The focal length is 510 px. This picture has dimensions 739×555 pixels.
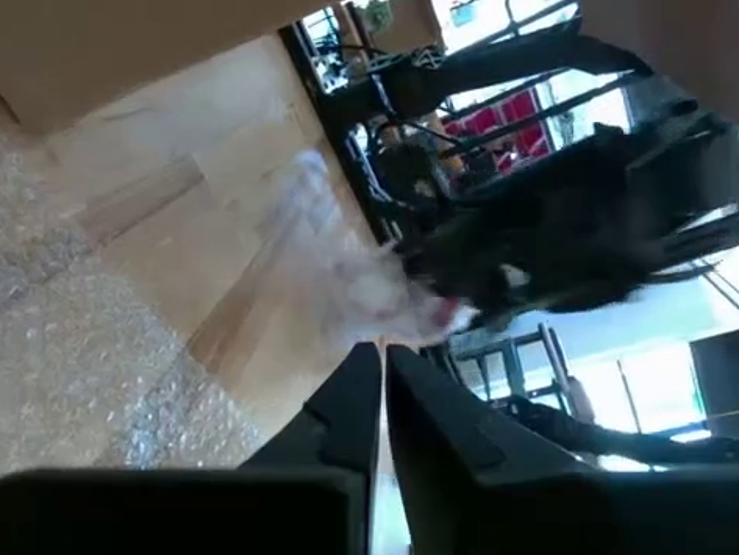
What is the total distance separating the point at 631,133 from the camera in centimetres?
35.3

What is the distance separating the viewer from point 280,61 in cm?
59.1

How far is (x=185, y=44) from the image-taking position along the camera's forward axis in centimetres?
19.4

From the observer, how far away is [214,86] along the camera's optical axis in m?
0.400

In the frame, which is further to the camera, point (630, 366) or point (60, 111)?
point (630, 366)

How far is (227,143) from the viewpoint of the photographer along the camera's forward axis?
389mm

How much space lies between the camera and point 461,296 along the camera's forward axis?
0.426 m

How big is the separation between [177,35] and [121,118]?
0.353 feet

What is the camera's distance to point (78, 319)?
0.207 metres

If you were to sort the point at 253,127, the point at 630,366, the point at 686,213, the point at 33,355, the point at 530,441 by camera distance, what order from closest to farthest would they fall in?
1. the point at 530,441
2. the point at 33,355
3. the point at 686,213
4. the point at 253,127
5. the point at 630,366

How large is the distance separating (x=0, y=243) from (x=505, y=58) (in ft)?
1.878

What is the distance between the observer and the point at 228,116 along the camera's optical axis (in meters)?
0.407

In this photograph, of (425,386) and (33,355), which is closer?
(425,386)

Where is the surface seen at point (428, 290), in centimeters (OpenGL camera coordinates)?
(5.0, -1.1, -44.2)

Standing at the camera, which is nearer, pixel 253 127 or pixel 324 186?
pixel 253 127

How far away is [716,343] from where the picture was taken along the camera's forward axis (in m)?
3.272

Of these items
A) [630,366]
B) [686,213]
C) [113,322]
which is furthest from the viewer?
[630,366]

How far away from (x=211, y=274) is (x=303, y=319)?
115 millimetres

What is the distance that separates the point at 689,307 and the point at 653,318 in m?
0.211

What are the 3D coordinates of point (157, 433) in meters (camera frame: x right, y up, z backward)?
(-0.099, -0.072, -0.227)

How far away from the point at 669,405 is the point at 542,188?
3.744 meters

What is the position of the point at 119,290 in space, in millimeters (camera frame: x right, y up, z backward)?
(-120, -6, -235)

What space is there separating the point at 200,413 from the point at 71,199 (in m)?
0.123
